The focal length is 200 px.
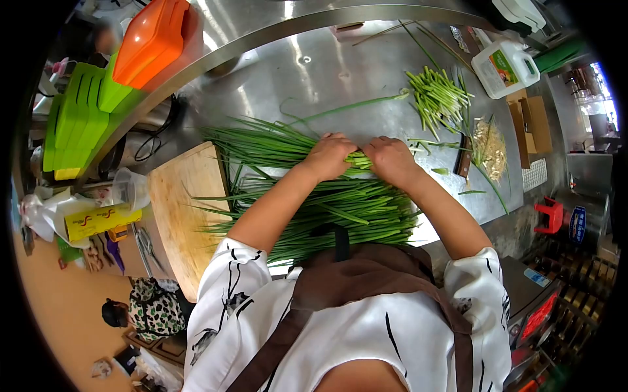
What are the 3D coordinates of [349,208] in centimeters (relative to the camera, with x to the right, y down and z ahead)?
(7.1, 2.5, 45.8)

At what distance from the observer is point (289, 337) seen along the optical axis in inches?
6.68

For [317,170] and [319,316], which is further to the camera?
[317,170]

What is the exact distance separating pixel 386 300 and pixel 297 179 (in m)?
0.24

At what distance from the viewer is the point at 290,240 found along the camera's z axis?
461 millimetres

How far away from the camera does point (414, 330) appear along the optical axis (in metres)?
0.17

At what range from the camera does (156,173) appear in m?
0.52

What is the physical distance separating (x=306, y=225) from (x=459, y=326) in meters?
0.36

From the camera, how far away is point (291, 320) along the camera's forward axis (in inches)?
7.30

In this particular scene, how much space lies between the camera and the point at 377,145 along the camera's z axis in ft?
1.21

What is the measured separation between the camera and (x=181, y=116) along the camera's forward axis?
53.9cm

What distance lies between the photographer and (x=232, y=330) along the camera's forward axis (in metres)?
0.17

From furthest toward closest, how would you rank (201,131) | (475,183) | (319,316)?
(201,131)
(475,183)
(319,316)

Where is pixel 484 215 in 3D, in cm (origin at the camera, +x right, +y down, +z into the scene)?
(51.9, 5.6, 47.1)

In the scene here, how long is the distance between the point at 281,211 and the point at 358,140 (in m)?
0.28

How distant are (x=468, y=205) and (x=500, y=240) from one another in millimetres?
1665

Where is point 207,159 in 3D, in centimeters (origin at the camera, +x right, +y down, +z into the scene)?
(-30.4, -10.4, 48.8)

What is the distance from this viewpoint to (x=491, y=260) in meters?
0.22

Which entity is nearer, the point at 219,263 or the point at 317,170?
the point at 219,263

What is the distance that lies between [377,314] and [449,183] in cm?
42.6

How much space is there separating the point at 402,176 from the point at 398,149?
0.05 m

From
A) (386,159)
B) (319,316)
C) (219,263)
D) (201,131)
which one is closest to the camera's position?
(319,316)

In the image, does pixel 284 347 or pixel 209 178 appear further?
pixel 209 178
